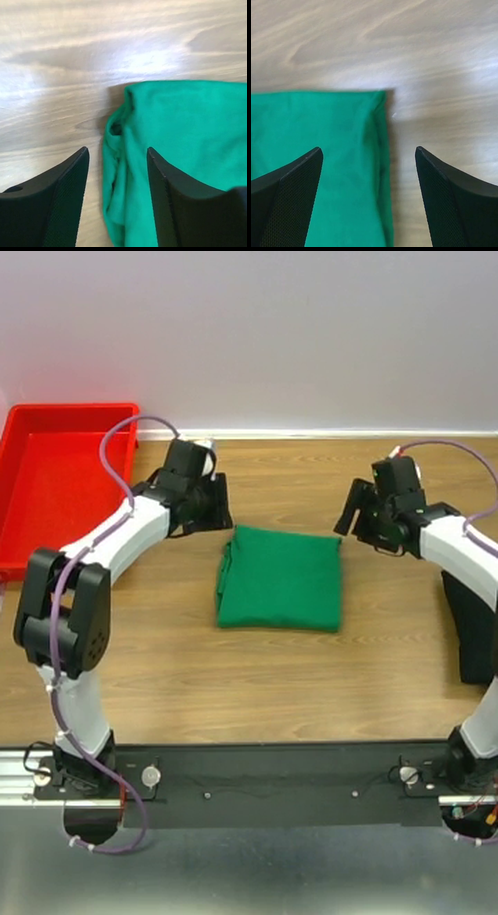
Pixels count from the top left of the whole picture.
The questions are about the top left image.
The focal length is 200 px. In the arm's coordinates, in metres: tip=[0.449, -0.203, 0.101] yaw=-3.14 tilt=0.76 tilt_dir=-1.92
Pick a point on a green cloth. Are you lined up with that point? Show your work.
Green cloth: pixel (201, 128)
Spot straight below the gripper: (97, 132)
Gap right in the image ≈ 0.130 m
Gap up in the image ≈ -0.002 m
Image right, in the arm's axes = (cos(yaw), sin(yaw)) = (cos(-3.14), sin(-3.14)) = (-1.000, -0.002)
Image up, in the arm's axes = (-sin(yaw), cos(yaw)) = (0.002, -1.000)
Move = gap right × image right + gap up × image up = 0.130 × (-1.000, -0.002) + (-0.002) × (0.002, -1.000) = (-0.130, 0.002) m
New position = tip + move = (0.449, -0.203) + (-0.130, 0.002) = (0.319, -0.201) m
Distance to move = √((-0.130)² + 0.002²) = 0.130 m
Lined up (within 0.02 m)? 0.130 ≥ 0.02, so no
